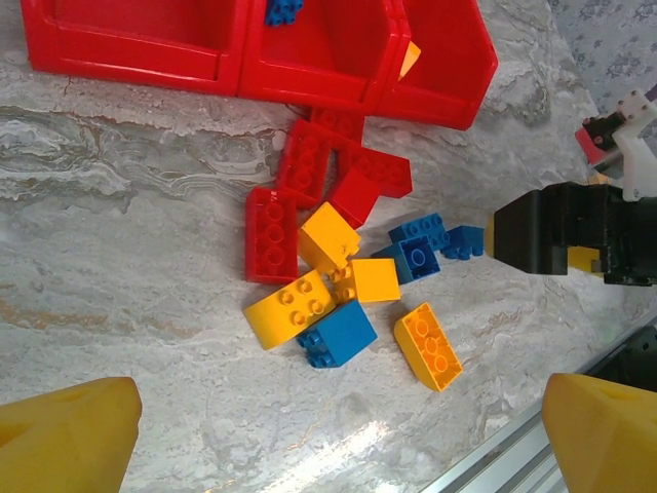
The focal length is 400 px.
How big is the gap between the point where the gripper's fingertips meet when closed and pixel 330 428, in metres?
0.210

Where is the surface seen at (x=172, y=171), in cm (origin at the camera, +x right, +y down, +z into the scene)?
(-11.1, -5.3, 27.8)

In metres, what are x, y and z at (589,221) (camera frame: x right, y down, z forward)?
(0.170, -0.017, 0.264)

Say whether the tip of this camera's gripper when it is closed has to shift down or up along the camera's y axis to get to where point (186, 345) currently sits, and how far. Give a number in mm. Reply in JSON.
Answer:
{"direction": "down", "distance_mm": 27}

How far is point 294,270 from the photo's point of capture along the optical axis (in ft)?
0.912

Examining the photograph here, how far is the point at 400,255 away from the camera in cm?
30.6

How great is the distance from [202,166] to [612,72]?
0.711 meters

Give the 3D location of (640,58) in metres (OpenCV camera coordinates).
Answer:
(0.485, -0.299, 0.630)

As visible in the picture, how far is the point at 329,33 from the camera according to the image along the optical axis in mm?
383

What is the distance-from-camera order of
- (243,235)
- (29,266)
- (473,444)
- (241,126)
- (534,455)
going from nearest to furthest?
(29,266), (243,235), (241,126), (473,444), (534,455)

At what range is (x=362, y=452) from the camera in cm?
28.8

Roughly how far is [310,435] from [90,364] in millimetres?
145

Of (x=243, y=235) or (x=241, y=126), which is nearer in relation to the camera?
(x=243, y=235)

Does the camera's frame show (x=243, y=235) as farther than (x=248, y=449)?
Yes

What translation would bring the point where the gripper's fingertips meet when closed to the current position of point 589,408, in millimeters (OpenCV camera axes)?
(48, -4, -16)

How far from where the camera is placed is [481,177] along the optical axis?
446mm

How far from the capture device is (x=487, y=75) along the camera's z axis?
379 mm

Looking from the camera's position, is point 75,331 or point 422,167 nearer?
point 75,331

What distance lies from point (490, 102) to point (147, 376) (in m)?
0.476

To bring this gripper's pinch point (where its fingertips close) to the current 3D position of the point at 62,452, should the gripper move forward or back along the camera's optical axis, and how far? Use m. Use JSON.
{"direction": "back", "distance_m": 0.024}

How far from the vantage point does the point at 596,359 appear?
457 mm

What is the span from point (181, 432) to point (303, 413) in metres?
0.080

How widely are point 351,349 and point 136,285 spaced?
0.144 metres

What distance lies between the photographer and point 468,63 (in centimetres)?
39.4

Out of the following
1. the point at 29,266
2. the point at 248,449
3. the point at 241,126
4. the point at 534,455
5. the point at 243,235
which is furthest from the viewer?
the point at 534,455

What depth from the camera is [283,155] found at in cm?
31.1

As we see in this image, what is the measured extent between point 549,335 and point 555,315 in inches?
1.08
